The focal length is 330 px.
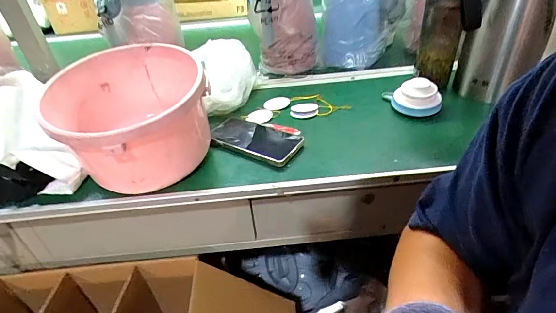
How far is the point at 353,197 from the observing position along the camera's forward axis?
551 mm

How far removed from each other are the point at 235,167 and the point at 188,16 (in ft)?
4.580

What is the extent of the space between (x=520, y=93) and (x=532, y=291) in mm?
135

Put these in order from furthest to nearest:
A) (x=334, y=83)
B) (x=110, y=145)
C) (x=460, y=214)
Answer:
(x=334, y=83) > (x=110, y=145) > (x=460, y=214)

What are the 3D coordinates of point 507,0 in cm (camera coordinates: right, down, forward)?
(39.4, -26.8, 57.4)

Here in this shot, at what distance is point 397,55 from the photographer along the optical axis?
910 mm

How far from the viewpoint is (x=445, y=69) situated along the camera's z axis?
0.694m

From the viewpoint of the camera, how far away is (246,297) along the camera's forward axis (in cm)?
58.0

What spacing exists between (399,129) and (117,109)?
1.666 ft

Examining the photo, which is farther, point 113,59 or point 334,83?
point 334,83

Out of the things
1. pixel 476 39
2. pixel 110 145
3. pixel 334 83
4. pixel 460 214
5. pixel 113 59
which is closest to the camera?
pixel 460 214

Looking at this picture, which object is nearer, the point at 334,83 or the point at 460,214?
the point at 460,214

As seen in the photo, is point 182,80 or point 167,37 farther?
point 167,37

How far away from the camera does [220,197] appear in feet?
1.603

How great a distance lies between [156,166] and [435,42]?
0.576 m

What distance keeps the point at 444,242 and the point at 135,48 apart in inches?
20.50

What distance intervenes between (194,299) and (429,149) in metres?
0.441

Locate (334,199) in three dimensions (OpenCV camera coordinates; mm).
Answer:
(92, 72, 552)

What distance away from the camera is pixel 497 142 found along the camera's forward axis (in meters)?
0.253

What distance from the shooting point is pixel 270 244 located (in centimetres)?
60.6

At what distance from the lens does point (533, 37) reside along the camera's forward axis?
581 millimetres

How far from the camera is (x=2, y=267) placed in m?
0.598

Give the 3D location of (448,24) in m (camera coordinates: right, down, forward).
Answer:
(0.325, -0.251, 0.638)
